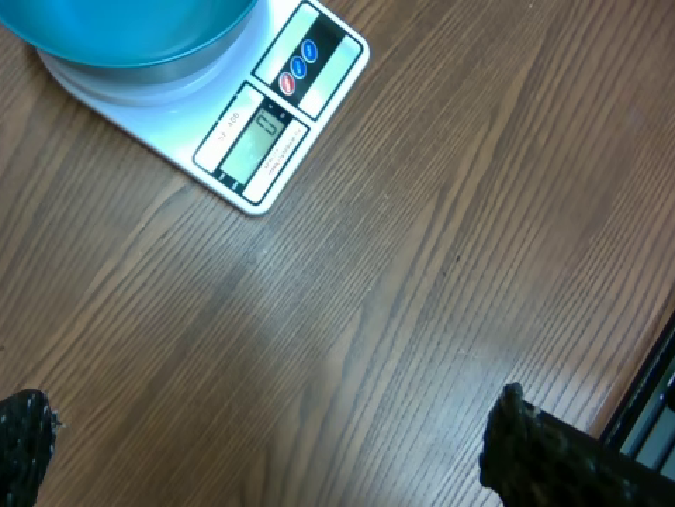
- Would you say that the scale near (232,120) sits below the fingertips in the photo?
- No.
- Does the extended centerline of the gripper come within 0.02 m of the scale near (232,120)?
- No.
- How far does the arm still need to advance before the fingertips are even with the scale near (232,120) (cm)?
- 24.7 cm.
